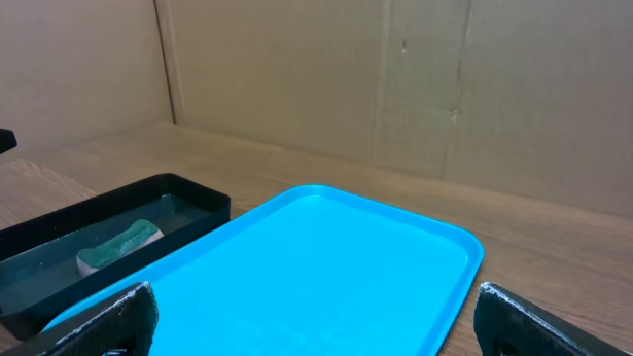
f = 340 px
Of the two, the point at <356, 337> and the point at <323, 166>, the farther is the point at <323, 166>.
Relative to the camera, the point at <239, 220> sits at a depth of 18.2 inches.
From the viewpoint of this photo, the point at <21, 113> is 30.3 inches away.
The point at <322, 227> lies at roughly 18.4 inches from the camera.
The segment joining the point at <323, 166> and the point at <322, 227> has a length of 9.4 inches.
For the point at <339, 181> versus the point at <204, 211>, the deeper object is the point at <339, 181>.
